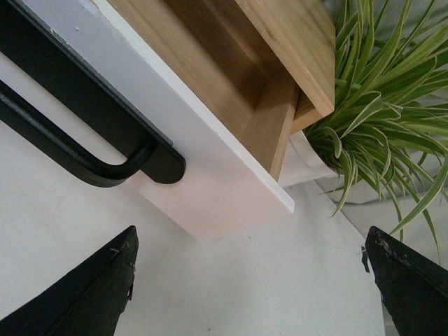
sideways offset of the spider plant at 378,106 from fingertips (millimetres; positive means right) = +143
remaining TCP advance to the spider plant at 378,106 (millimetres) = 194
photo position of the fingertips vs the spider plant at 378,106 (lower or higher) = lower
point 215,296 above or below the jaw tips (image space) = below
